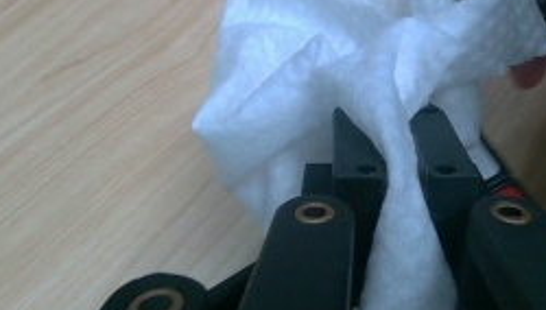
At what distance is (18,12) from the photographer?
0.827 feet

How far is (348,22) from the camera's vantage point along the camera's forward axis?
10.7 cm

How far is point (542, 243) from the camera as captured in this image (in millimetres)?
60

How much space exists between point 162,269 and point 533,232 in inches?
5.48

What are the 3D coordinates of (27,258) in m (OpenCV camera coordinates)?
(-0.088, 0.037, 0.189)

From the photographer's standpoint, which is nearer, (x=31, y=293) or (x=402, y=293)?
(x=402, y=293)

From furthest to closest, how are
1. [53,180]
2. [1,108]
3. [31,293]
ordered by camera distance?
1. [1,108]
2. [53,180]
3. [31,293]

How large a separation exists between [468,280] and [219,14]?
190mm

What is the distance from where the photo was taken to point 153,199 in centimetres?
19.0

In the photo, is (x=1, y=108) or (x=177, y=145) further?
(x=1, y=108)

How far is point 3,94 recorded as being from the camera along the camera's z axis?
22.8cm

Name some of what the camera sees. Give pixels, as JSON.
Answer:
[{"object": "white wipe", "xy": [359, 46]}]

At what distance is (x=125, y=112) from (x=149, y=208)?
0.156ft

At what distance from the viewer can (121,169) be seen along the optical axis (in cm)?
19.9

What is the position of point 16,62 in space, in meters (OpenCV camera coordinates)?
(-0.118, -0.044, 0.236)

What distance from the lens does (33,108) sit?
22.1 cm

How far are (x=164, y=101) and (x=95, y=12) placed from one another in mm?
71

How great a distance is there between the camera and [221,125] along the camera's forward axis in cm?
11.6
